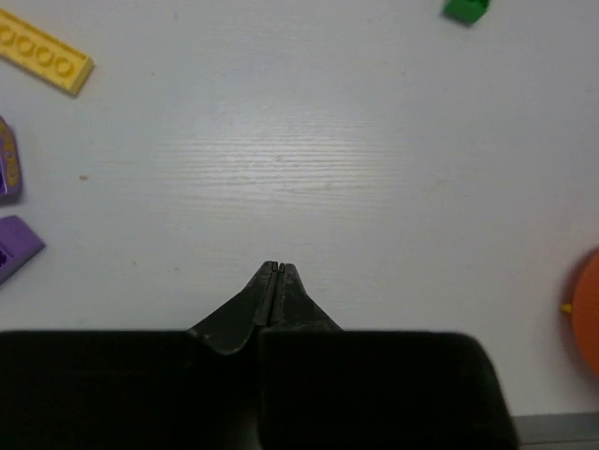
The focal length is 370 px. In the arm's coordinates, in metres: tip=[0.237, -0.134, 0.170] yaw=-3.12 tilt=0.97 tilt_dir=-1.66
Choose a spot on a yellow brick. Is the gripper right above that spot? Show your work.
Yellow brick: pixel (25, 46)
Spot straight below the gripper: (279, 269)
Gap right in the image ≈ -0.184 m
Gap up in the image ≈ 0.170 m
Image right, in the arm's axes = (cos(yaw), sin(yaw)) = (cos(-3.12), sin(-3.12)) = (-1.000, -0.022)
Image up, in the arm's axes = (-sin(yaw), cos(yaw)) = (0.022, -1.000)
Move = gap right × image right + gap up × image up = -0.184 × (-1.000, -0.022) + 0.170 × (0.022, -1.000) = (0.188, -0.166) m
New position = tip + move = (0.237, -0.134) + (0.188, -0.166) = (0.425, -0.300) m
Length of the move = √(0.188² + (-0.166)²) = 0.251 m
Lined up (within 0.02 m)? 0.251 ≥ 0.02, so no
